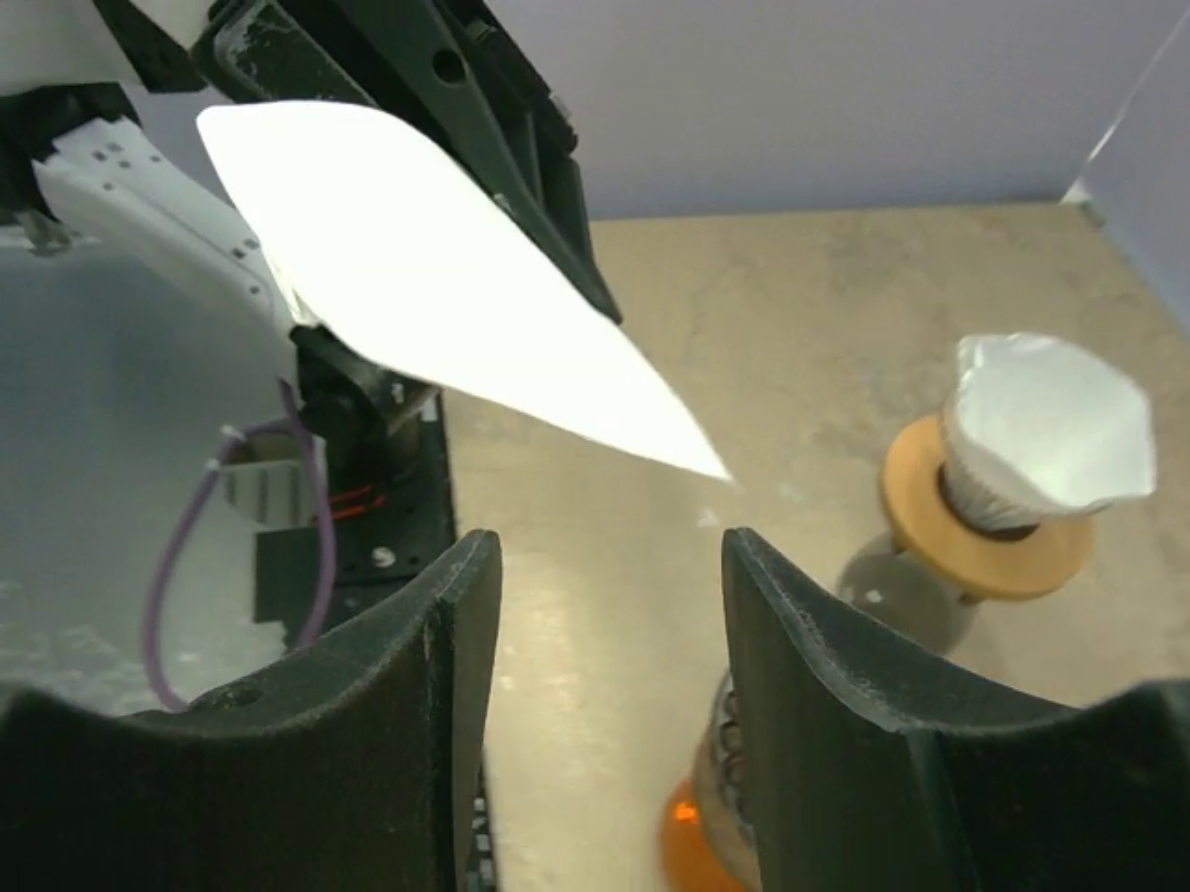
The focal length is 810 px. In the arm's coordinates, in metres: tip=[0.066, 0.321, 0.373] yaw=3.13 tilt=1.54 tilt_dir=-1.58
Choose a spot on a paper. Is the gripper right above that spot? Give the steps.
Paper: at (409, 261)
Where the gripper would land: (556, 883)
Offset right in the image ≈ -0.047 m
Offset up in the image ≈ 0.070 m
Image right, in the arm's axes = (cos(yaw), sin(yaw)) = (cos(3.13), sin(3.13)) = (-1.000, 0.012)
Image up, in the arm's axes = (-sin(yaw), cos(yaw)) = (-0.012, -1.000)
Move = offset right × image right + offset up × image up = -0.047 × (-1.000, 0.012) + 0.070 × (-0.012, -1.000) = (0.046, -0.071) m
Target = tip + move = (0.066, 0.321) + (0.046, -0.071) = (0.112, 0.250) m
Length of the move = √(0.046² + (-0.071)²) = 0.085 m
Lined up (within 0.02 m)? 0.085 ≥ 0.02, so no
